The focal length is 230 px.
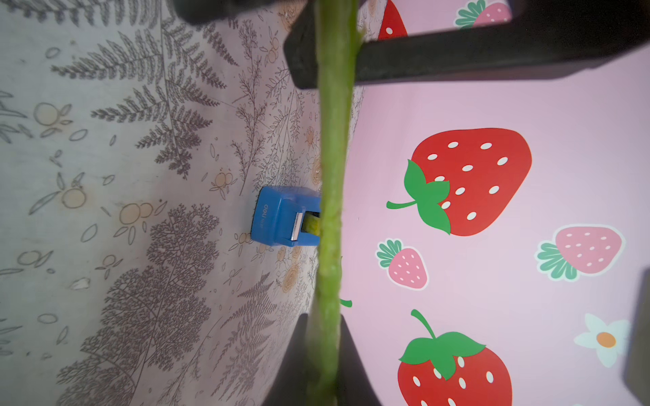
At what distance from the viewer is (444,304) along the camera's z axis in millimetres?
388

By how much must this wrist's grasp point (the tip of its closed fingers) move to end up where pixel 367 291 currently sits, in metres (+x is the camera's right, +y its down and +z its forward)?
(0.088, 0.115, 0.342)

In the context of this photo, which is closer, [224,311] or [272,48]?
[272,48]

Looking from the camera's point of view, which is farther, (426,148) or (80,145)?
(426,148)

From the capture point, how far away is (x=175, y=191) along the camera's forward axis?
0.476ft

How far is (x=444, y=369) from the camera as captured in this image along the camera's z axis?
38.4cm

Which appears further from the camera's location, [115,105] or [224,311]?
[224,311]

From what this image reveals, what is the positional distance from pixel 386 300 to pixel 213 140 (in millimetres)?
393

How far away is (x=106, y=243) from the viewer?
0.119 m

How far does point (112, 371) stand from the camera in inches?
5.40

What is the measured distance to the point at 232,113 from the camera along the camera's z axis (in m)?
0.170

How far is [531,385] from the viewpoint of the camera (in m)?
0.339

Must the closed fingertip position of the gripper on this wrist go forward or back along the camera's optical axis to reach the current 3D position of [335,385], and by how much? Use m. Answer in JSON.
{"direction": "back", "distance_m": 0.028}

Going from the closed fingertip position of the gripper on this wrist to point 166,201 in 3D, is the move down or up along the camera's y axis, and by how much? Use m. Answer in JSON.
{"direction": "up", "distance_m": 0.049}

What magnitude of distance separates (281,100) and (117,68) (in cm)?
12.7

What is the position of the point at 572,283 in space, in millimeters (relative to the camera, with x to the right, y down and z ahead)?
(362, 113, 327)

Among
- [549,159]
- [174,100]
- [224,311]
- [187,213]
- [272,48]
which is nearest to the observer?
[174,100]

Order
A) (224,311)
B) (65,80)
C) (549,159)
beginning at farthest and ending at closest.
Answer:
(549,159), (224,311), (65,80)

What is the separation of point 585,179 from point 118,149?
526 millimetres

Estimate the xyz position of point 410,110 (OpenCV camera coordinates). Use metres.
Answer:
(0.164, -0.154, 0.422)

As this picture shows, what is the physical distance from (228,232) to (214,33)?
0.135 m

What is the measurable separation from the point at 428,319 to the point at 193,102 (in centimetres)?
44.6

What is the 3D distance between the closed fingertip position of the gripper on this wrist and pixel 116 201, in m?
0.121

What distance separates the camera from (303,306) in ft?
1.310

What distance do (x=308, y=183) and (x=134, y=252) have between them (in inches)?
7.92

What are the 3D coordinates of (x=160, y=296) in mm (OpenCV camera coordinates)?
(-109, 61, 153)

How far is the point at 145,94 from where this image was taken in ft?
0.389
